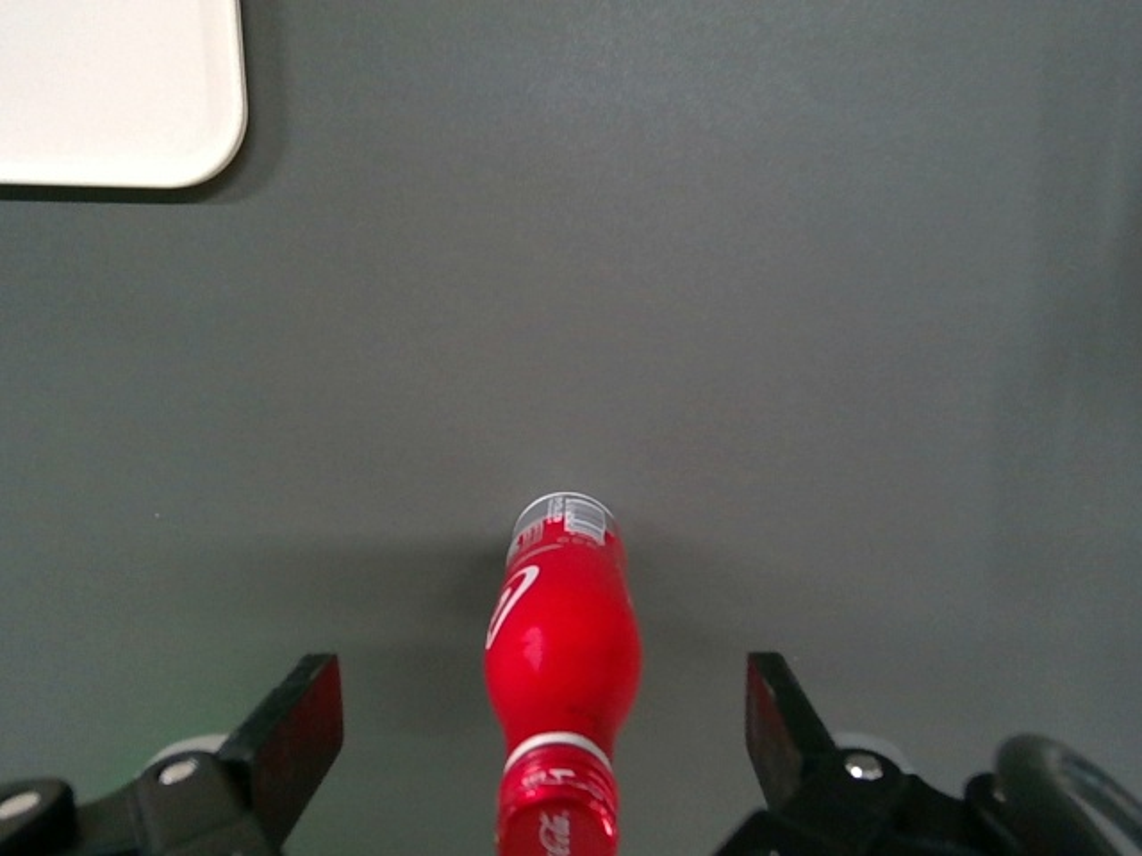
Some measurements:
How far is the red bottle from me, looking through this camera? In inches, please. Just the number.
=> 7.5
